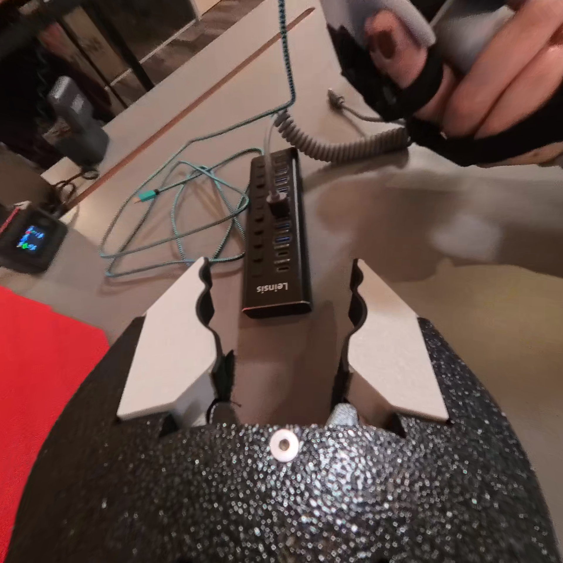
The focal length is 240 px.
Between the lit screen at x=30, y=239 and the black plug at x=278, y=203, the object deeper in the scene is the lit screen.
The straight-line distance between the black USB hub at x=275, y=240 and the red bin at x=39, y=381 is 169 millimetres.
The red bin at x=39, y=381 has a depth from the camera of 134 millimetres.
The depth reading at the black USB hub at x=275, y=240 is 190 millimetres.
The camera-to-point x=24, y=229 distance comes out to 279 millimetres.
